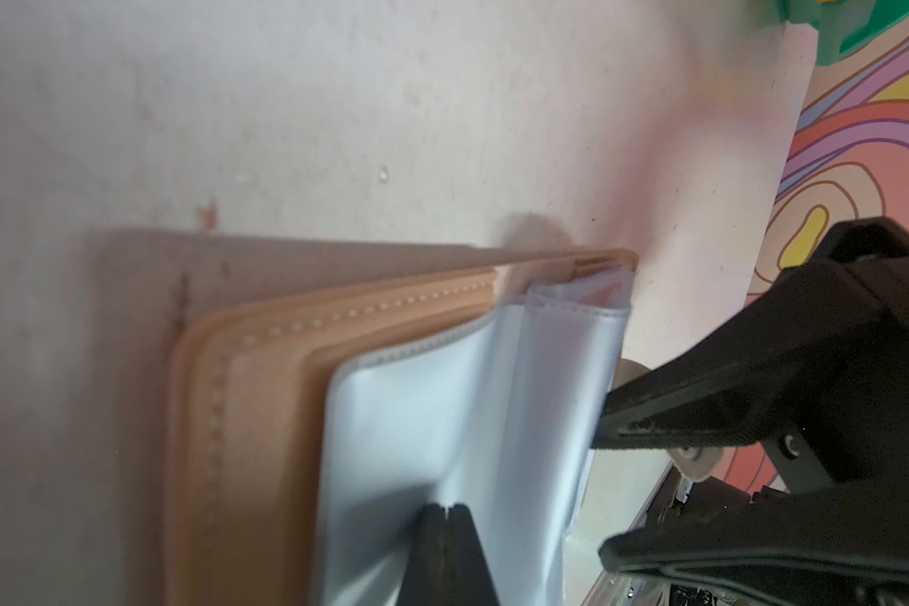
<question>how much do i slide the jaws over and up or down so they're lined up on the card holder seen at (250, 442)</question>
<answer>1.0 in left; 1.8 in up</answer>
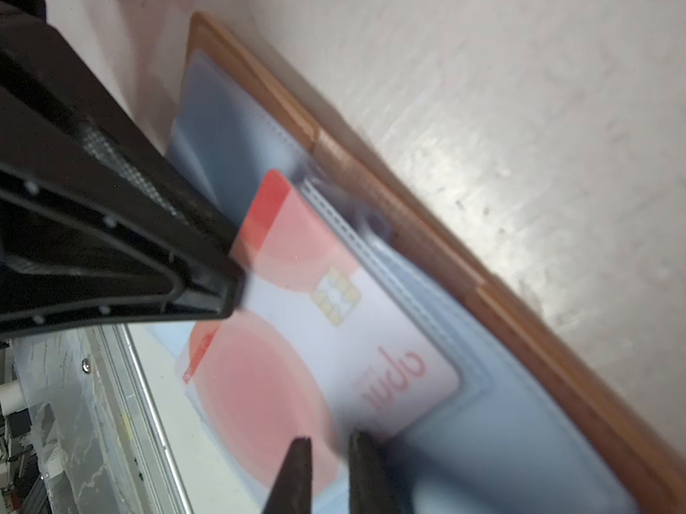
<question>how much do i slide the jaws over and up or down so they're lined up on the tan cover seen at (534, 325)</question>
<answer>1.3 in right; 1.7 in up</answer>
